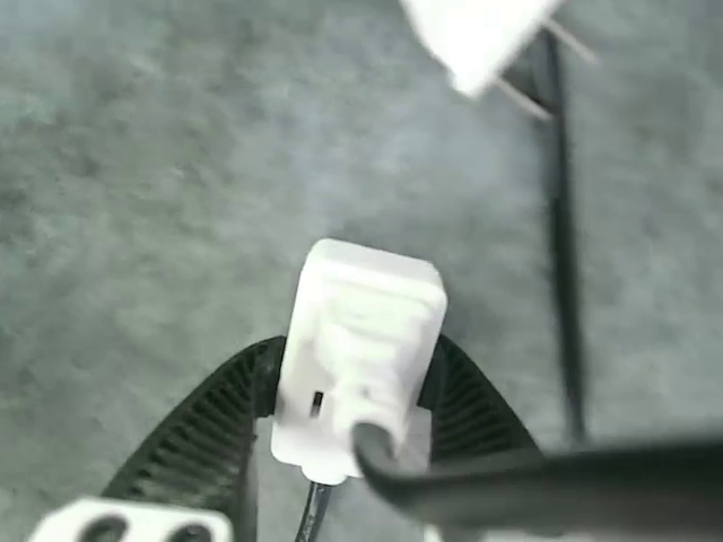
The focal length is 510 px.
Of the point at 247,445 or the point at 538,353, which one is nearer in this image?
the point at 247,445

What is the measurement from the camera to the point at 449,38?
3.84 inches

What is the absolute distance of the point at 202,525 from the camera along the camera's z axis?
72 millimetres

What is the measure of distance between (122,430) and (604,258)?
0.452 ft

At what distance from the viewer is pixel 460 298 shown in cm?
12.9

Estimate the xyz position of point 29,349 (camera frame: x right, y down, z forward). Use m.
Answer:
(-0.089, 0.023, 0.140)

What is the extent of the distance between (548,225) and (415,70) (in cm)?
4.7

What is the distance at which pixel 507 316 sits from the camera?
0.131 m

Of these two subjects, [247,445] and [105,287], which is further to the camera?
[105,287]

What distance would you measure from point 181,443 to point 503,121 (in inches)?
3.68

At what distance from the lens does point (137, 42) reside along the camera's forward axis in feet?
0.373

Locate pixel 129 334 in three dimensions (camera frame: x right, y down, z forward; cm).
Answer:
(-6.1, 1.9, 13.8)

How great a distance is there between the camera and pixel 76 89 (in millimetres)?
119

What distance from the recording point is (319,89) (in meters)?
0.115

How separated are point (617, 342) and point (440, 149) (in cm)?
6.8

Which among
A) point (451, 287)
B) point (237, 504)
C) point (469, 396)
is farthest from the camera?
point (451, 287)

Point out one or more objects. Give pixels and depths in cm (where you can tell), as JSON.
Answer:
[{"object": "white cord-end block", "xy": [362, 340]}, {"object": "black cord", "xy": [559, 226]}, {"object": "black lead", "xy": [311, 509], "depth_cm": 15.3}, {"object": "white two-prong plug", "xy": [470, 35], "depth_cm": 9.6}]

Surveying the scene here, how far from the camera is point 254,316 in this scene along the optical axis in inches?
5.30
